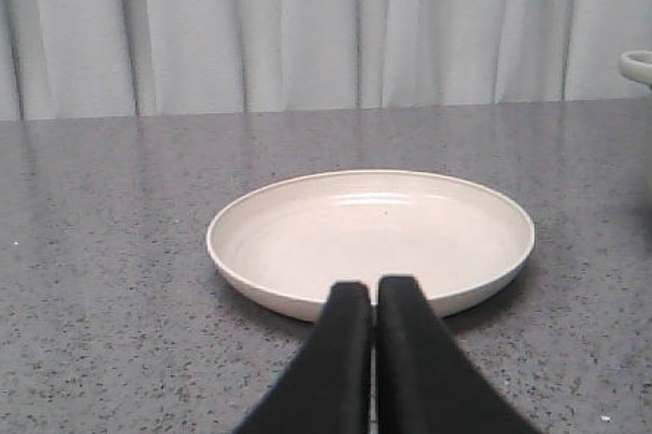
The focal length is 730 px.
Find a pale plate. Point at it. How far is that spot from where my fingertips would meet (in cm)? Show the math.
Where the fingertips would meet: pixel (371, 329), depth ~ 12.0 cm
Pale plate: pixel (293, 237), depth ~ 47.2 cm
Ahead = object depth - fingertip depth = 47.2 - 12.0 = 35.2 cm
Right of the fingertips ~ -4.9 cm
Down from the fingertips ~ 2.9 cm
Distance = sqrt(ahead**2 + right**2 + down**2) = sqrt(35.2**2 + (-4.9)**2 + 2.9**2) = 35.7 cm
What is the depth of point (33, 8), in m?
0.793
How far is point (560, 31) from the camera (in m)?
0.841
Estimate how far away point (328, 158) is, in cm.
66.7
